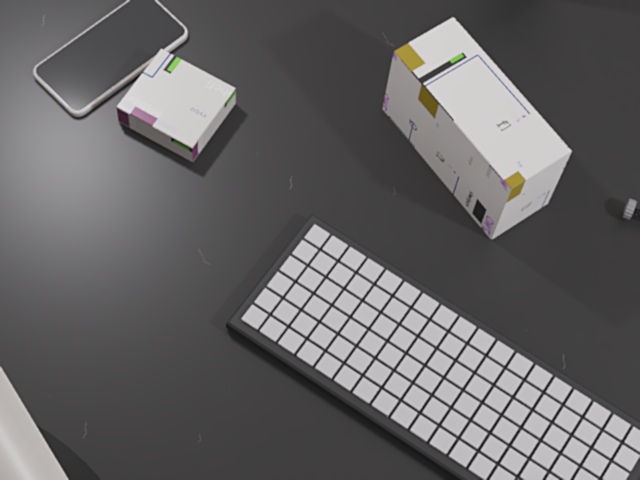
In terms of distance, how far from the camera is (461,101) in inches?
46.22

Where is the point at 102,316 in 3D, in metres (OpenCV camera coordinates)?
(-0.187, 0.066, 1.170)

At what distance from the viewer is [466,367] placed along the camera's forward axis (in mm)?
1156

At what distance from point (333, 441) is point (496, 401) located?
0.141 m

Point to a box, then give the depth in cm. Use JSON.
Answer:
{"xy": [473, 127], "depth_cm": 116.3}

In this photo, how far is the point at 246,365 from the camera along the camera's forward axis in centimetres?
115.9

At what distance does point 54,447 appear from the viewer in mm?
921

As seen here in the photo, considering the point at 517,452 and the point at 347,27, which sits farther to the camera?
the point at 347,27

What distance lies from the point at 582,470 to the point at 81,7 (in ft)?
2.086

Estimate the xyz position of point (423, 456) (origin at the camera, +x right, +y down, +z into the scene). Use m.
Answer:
(0.086, 0.179, 1.126)

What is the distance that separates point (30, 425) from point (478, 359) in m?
0.567

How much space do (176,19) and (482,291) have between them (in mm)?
392

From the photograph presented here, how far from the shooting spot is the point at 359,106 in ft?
4.199

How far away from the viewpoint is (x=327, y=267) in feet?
3.890

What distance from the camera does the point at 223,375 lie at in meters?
1.154

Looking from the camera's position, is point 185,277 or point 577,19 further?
point 577,19

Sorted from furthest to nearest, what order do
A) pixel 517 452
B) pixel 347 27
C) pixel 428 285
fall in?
pixel 347 27 > pixel 428 285 > pixel 517 452

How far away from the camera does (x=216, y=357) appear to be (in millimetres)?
1160
